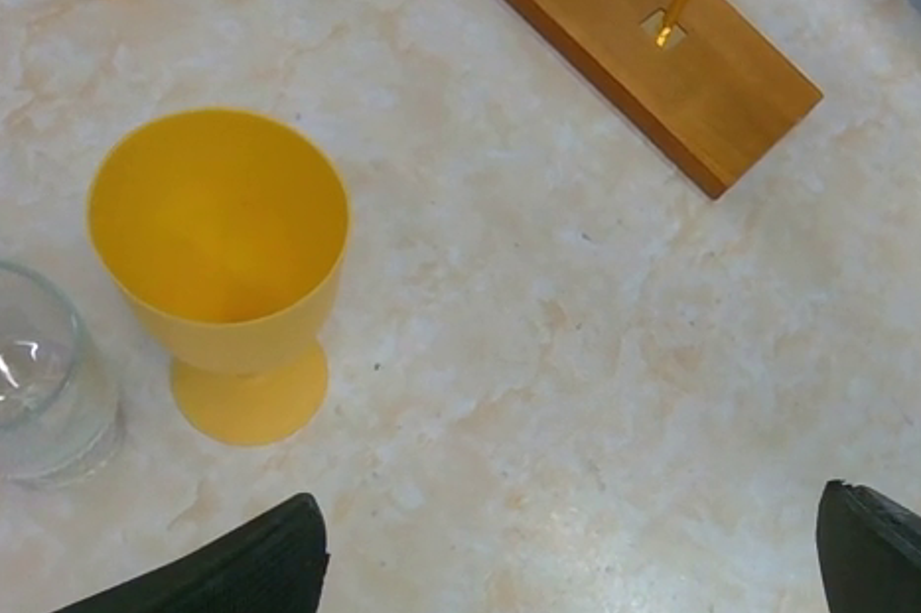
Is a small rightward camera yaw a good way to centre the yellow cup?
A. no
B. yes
A. no
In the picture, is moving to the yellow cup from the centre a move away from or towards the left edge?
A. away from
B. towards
B. towards
